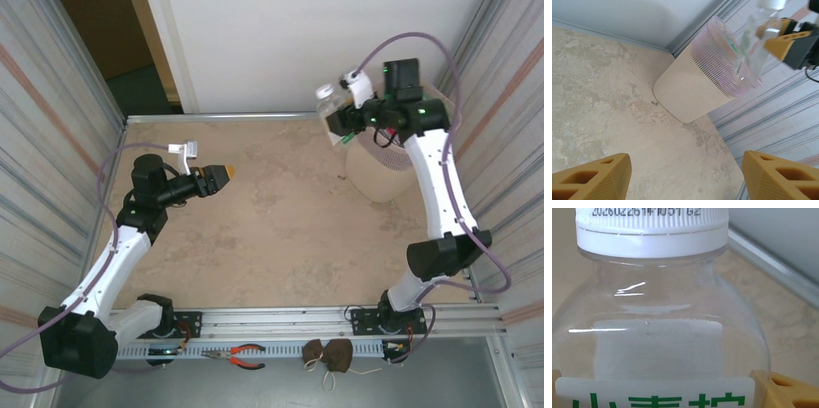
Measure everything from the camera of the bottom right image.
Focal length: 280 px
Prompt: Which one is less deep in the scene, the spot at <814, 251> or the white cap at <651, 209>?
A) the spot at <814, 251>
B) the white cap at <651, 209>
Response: B)

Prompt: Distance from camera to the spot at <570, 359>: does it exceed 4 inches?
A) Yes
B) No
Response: B)

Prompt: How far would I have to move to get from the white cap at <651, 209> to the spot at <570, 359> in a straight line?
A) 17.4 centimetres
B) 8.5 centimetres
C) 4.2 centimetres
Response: C)

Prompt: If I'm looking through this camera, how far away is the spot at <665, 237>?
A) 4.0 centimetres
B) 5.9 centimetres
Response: B)

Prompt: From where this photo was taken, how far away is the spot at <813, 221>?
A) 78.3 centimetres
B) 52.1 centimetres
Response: B)

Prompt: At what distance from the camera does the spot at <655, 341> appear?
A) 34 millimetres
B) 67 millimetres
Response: B)

